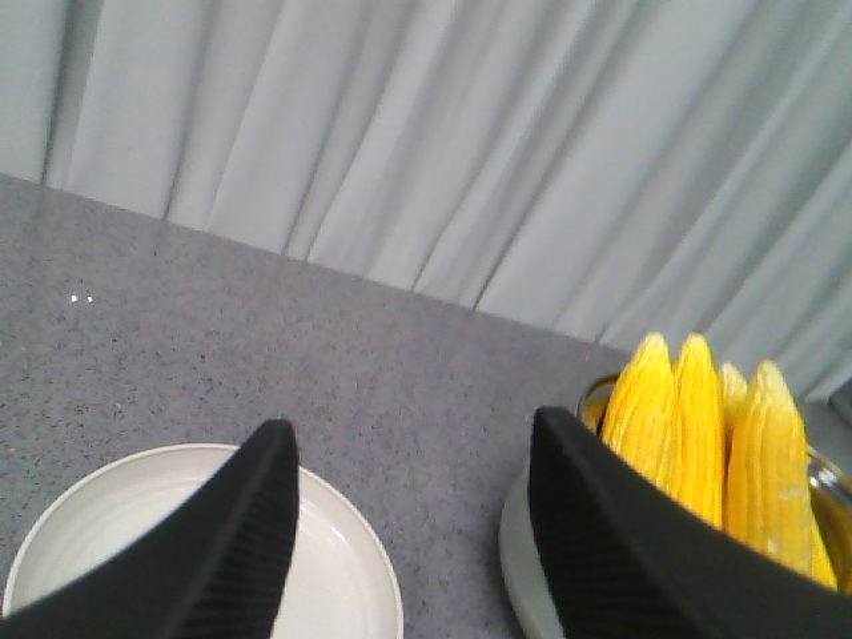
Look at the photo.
Exercise: find the lateral displacement from the fingertips to the corn at pixel (699, 491). Answer in inches. Roughly is fine. Use a full sentence.
=> The off-center distance of the corn at pixel (699, 491) from the gripper centerline is 7 inches to the right.
In a straight line, how far is the white plate at pixel (341, 593) from the fingertips? Answer in inches. Roughly is fine. Use a full sentence.
=> From the end effector fingertips to the white plate at pixel (341, 593) it is 12 inches.
how far forward along the gripper's axis is the corn at pixel (699, 491) relative to the finger tips
Answer in inches. Roughly is fine. Use a full sentence.
=> The approach depth from the fingertips to the corn at pixel (699, 491) is about 10 inches.
